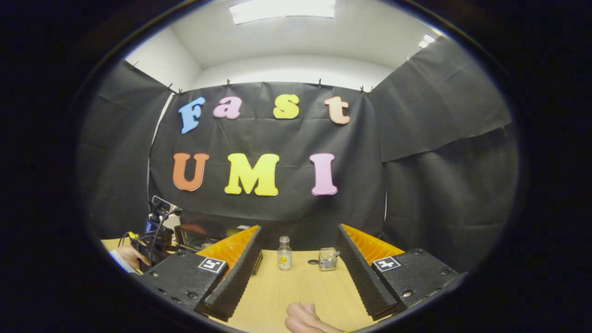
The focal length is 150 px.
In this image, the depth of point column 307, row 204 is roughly 922 millimetres.
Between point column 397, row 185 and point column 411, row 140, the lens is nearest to point column 411, row 140.
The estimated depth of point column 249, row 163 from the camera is 958 millimetres.
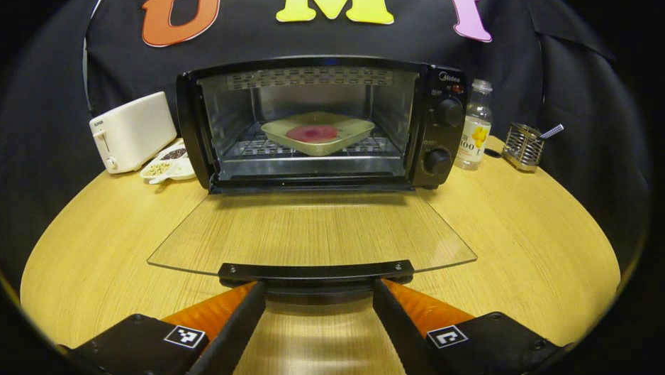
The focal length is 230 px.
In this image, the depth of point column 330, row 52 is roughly 509 millimetres.
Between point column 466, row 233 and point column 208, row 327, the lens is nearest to point column 208, row 327.
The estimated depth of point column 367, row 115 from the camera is 438 millimetres.
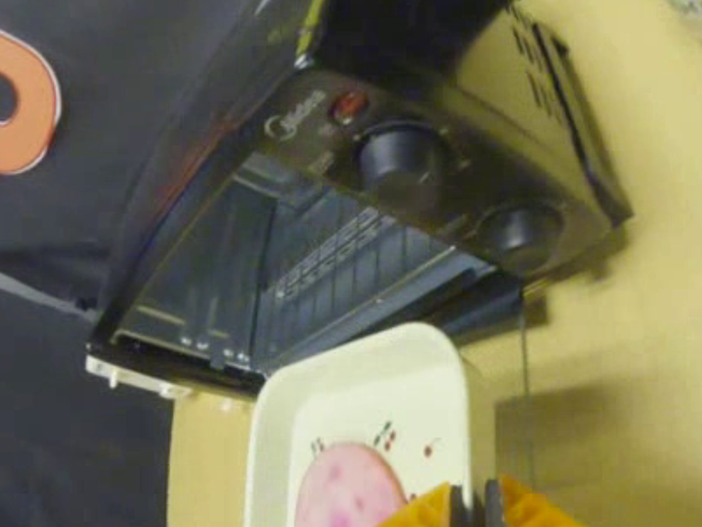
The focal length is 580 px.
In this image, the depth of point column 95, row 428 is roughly 1012 millimetres.
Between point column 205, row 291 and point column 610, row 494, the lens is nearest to point column 610, row 494.
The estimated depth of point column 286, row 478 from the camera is 224 millimetres.
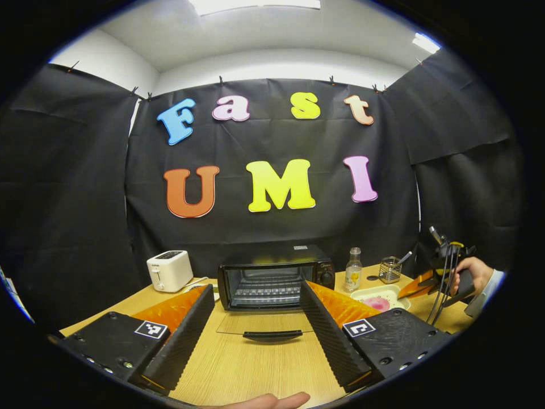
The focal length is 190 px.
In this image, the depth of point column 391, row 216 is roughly 866 millimetres.
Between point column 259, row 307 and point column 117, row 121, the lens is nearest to point column 259, row 307.
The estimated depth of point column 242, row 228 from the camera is 866 millimetres.
